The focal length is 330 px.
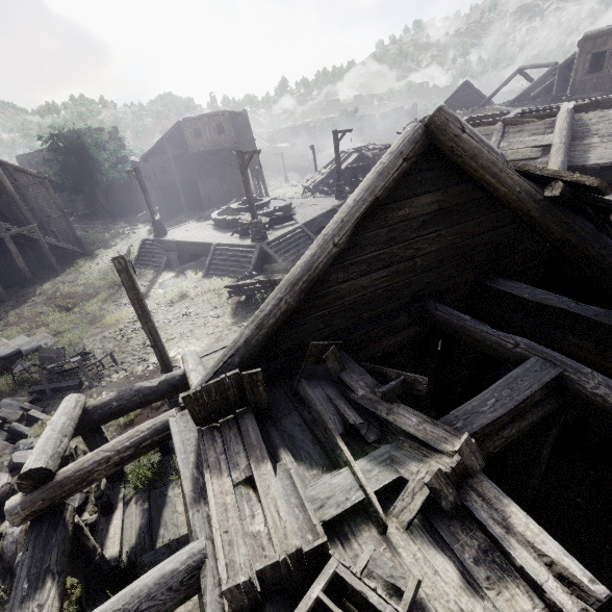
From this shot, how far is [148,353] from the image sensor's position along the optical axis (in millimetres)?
13240

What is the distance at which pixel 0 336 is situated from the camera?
1771 centimetres

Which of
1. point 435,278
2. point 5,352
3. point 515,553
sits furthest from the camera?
point 5,352

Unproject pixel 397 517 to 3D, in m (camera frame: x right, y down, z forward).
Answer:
(0.90, 2.10, 3.25)

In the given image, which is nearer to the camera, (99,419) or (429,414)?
(99,419)

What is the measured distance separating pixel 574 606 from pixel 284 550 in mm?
2185

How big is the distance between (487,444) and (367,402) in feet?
5.02

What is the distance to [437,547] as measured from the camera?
3.00 metres

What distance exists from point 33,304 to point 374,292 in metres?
24.8

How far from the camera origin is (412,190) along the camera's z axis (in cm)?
553

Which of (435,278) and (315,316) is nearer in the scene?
(315,316)

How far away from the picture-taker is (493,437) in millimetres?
4179

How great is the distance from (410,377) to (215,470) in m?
2.93

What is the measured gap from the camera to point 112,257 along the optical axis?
26.3 ft

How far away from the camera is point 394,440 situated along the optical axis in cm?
392

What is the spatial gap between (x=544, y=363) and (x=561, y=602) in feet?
9.39

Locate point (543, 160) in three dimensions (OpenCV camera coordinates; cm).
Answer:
(847, -516, 1213)

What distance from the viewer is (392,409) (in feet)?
13.6

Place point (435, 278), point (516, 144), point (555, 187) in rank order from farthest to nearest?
point (516, 144) > point (435, 278) > point (555, 187)

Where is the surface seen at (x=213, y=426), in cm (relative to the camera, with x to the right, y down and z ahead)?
(-124, 162, 443)

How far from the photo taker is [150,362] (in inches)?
495

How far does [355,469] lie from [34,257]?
3306 centimetres

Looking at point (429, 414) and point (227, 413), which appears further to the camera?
point (429, 414)
